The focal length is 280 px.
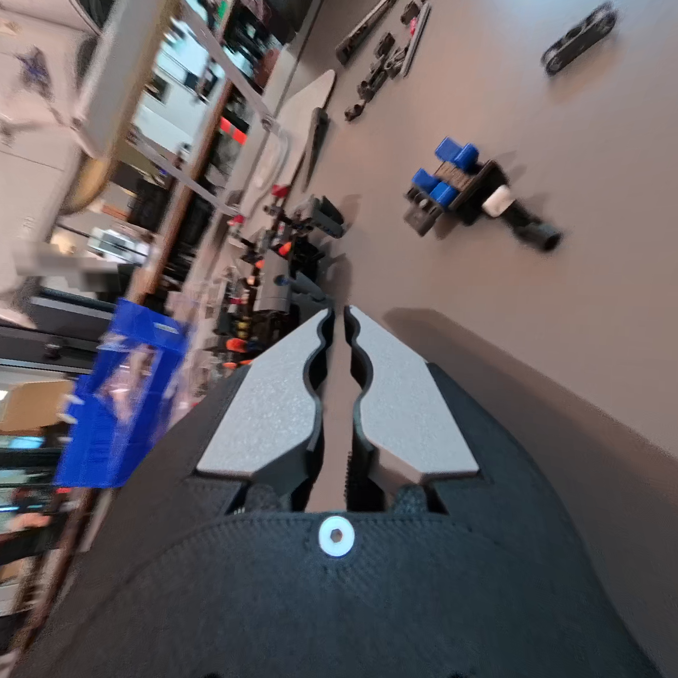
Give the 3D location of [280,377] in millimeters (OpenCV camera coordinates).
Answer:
(-18, 12, 90)

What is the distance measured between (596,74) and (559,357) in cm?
11.7

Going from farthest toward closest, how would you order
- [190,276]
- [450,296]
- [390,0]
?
[190,276]
[390,0]
[450,296]

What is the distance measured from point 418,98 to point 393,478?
0.241 metres

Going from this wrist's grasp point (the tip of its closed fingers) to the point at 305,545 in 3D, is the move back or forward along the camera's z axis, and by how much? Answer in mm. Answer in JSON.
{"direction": "back", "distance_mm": 104}

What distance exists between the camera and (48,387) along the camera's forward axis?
160.0cm

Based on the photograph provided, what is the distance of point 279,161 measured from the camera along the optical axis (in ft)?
1.176

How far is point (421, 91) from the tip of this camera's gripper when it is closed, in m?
0.171

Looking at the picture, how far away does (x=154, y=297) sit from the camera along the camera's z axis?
5.560ft

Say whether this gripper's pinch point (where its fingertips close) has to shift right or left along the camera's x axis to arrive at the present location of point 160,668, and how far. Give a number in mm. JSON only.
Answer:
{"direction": "left", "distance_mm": 23}

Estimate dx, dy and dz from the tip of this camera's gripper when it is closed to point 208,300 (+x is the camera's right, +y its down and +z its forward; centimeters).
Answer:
(-16.6, -3.3, 21.0)

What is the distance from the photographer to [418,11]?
0.224 m

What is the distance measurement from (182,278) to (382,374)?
2.141m

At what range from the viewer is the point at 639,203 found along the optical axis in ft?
0.306

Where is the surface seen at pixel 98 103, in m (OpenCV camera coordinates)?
(-0.203, -0.198, 0.240)

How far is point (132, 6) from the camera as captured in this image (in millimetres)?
239

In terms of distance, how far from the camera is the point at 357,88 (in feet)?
0.811

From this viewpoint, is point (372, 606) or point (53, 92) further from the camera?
point (53, 92)

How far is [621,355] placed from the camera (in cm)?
8.7

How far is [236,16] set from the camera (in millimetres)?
3368

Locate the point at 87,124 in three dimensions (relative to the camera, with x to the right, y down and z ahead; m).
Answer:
(-0.211, -0.179, 0.238)

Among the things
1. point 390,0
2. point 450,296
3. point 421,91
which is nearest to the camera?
point 450,296

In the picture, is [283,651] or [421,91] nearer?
[283,651]

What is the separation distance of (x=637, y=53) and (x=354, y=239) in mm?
147

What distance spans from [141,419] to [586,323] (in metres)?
0.461

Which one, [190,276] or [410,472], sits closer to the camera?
[410,472]

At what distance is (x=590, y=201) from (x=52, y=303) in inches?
32.32
